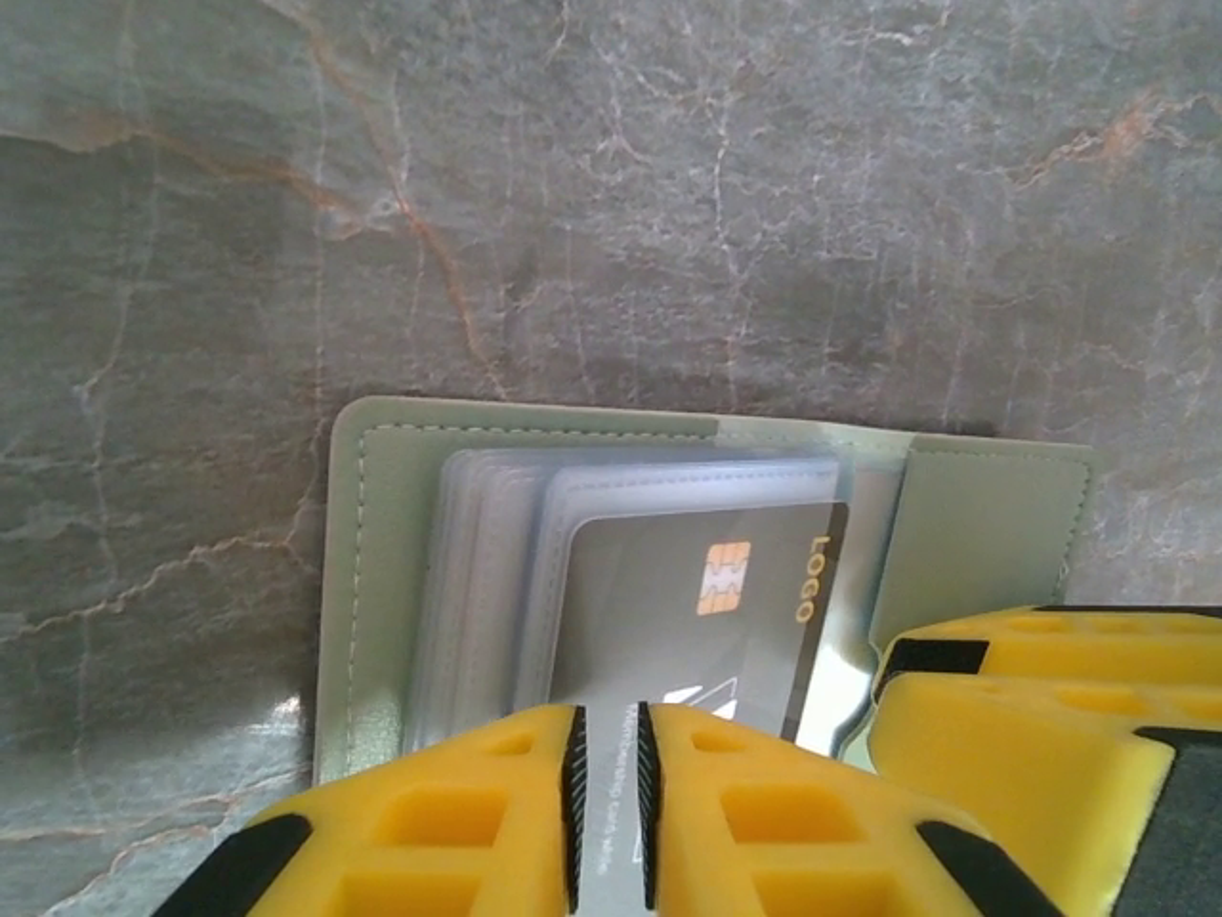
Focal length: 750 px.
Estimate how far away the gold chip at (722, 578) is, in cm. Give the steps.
Real span ~ 1.1 cm
Edges: (716, 613), (730, 542)
Apparent span = sqrt((730 - 716)**2 + (613 - 542)**2) = 72 px
Distance from the camera = focal length * real span / apparent span = 750 * 1.1 / 72 = 11.5 cm
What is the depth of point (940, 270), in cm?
13.9
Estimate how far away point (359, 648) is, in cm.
10.0
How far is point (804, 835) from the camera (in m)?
0.071
